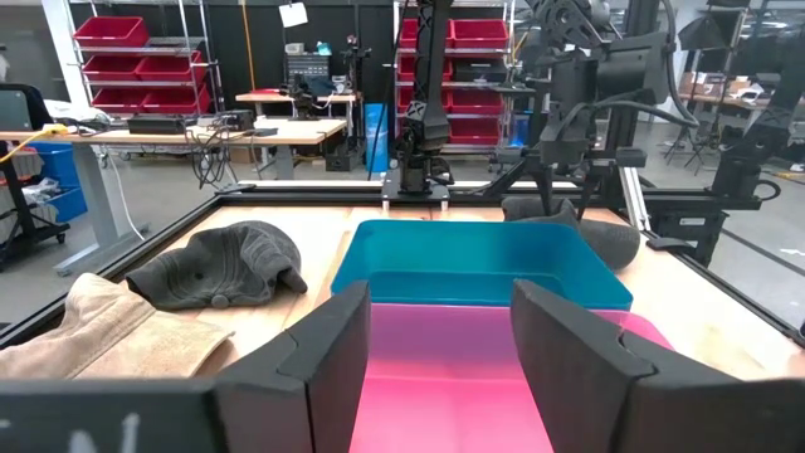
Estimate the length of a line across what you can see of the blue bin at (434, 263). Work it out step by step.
True size ≈ 27.1 cm
Edges: (343, 259), (606, 267)
Apparent size = √((606 − 343)² + (267 − 259)²) = 263 px
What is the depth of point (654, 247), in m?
0.63
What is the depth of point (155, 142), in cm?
205.7
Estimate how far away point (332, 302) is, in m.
0.09
